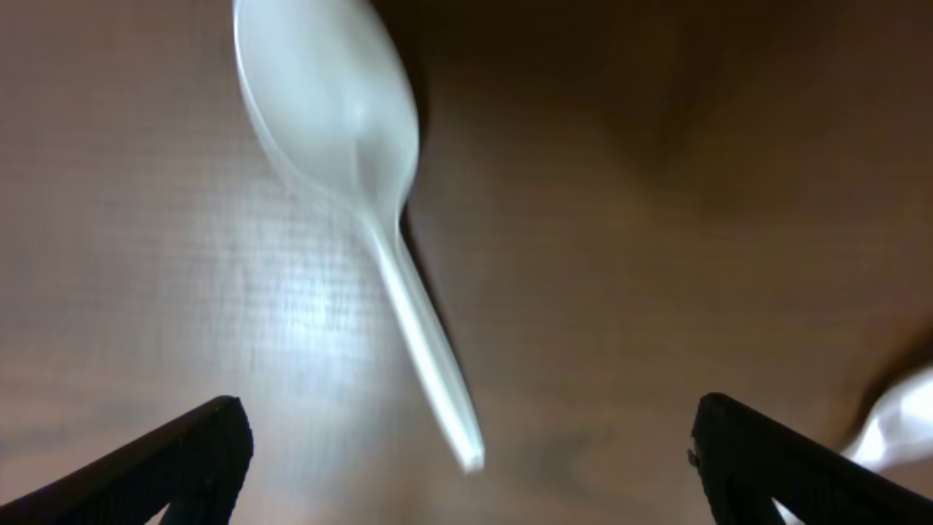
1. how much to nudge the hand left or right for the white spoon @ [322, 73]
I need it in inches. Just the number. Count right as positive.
-1.4
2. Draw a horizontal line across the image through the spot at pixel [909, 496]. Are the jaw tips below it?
no
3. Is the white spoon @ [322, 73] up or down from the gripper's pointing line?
up
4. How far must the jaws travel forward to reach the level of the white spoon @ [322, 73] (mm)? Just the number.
55
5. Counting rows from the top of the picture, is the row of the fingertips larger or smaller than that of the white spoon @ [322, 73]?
larger
